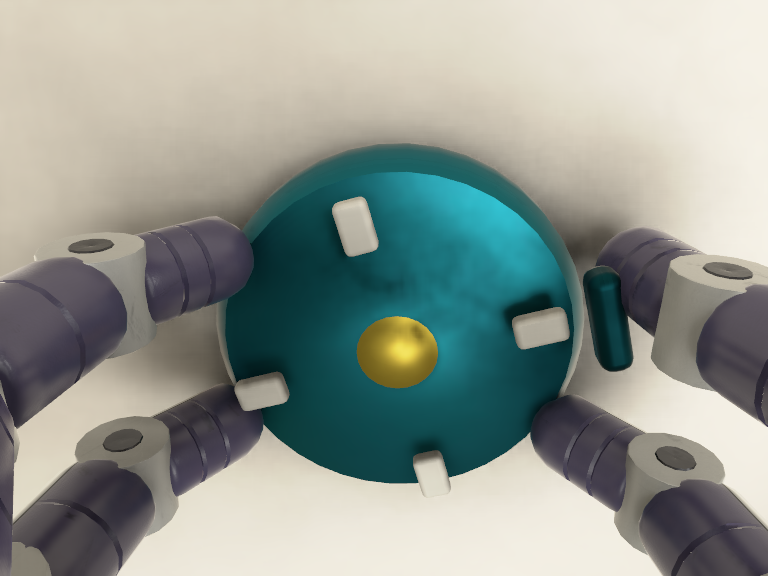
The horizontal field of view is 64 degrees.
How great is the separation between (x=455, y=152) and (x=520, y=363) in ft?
0.23

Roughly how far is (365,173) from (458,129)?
0.119 ft

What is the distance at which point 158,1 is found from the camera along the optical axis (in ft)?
0.61

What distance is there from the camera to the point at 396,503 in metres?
0.26

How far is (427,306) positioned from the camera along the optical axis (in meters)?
0.19

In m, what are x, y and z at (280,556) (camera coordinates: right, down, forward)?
(-0.045, 0.117, 0.269)

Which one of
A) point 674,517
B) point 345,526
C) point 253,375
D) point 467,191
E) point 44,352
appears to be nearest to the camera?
point 44,352

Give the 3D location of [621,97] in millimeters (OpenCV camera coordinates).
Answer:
(73, -59, 191)

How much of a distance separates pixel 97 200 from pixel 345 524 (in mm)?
161

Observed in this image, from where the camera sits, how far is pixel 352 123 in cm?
19.7

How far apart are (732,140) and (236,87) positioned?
157mm

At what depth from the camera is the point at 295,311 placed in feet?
0.64

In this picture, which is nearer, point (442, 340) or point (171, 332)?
point (442, 340)

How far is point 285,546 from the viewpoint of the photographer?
0.27m

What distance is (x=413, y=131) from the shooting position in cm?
19.8

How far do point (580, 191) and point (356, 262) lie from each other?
78mm

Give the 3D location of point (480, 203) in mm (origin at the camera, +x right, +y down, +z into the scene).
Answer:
(29, -25, 184)

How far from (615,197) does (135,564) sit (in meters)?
0.25

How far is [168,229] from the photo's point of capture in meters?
0.17

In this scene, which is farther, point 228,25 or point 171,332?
point 171,332

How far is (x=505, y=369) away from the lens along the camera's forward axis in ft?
0.66

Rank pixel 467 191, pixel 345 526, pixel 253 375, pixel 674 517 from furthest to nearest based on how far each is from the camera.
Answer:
pixel 345 526, pixel 253 375, pixel 467 191, pixel 674 517

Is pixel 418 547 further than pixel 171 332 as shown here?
Yes
